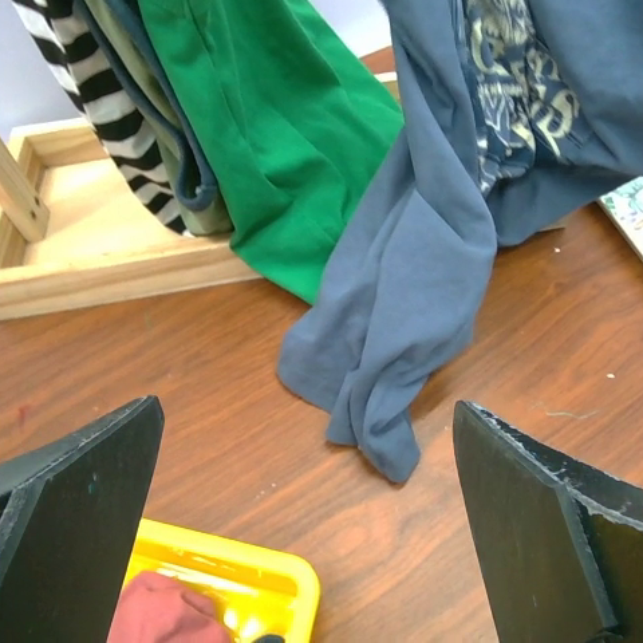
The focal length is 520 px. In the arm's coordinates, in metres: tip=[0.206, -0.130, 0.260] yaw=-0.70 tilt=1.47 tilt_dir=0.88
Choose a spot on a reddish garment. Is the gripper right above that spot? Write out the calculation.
Reddish garment: at (160, 610)
Going straight down, the gripper lands at: (345, 580)
Gap right in the image ~ -0.110 m
Gap up in the image ~ -0.022 m
Image right, in the arm's axes = (cos(yaw), sin(yaw)) = (cos(-0.70), sin(-0.70)) = (0.765, -0.644)
Image up, in the arm's axes = (-sin(yaw), cos(yaw)) = (0.644, 0.765)
Move = gap right * image right + gap up * image up = -0.110 * (0.765, -0.644) + (-0.022) * (0.644, 0.765) = (-0.098, 0.054) m
New position = tip + move = (0.206, -0.130) + (-0.098, 0.054) = (0.108, -0.076) m
Distance to move = sqrt((-0.098)**2 + 0.054**2) = 0.112 m
Lined up (within 0.02 m)? 0.112 >= 0.02, so no
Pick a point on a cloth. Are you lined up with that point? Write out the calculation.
Cloth: at (186, 154)
Going straight down, the gripper lands at: (345, 580)
Gap right in the image ~ -0.108 m
Gap up in the image ~ 0.268 m
Image right, in the arm's axes = (cos(yaw), sin(yaw)) = (cos(-0.70), sin(-0.70)) = (0.765, -0.644)
Image up, in the arm's axes = (-sin(yaw), cos(yaw)) = (0.644, 0.765)
Move = gap right * image right + gap up * image up = -0.108 * (0.765, -0.644) + 0.268 * (0.644, 0.765) = (0.090, 0.275) m
New position = tip + move = (0.206, -0.130) + (0.090, 0.275) = (0.296, 0.145) m
Distance to move = sqrt(0.090**2 + 0.275**2) = 0.289 m
Lined up (within 0.02 m)? 0.289 >= 0.02, so no
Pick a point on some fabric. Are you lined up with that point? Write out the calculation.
Fabric: at (535, 113)
Going straight down, the gripper lands at: (345, 580)
Gap right in the image ~ 0.151 m
Gap up in the image ~ 0.280 m
Image right, in the arm's axes = (cos(yaw), sin(yaw)) = (cos(-0.70), sin(-0.70)) = (0.765, -0.644)
Image up, in the arm's axes = (-sin(yaw), cos(yaw)) = (0.644, 0.765)
Move = gap right * image right + gap up * image up = 0.151 * (0.765, -0.644) + 0.280 * (0.644, 0.765) = (0.296, 0.117) m
New position = tip + move = (0.206, -0.130) + (0.296, 0.117) = (0.502, -0.013) m
Distance to move = sqrt(0.296**2 + 0.117**2) = 0.318 m
Lined up (within 0.02 m)? 0.318 >= 0.02, so no
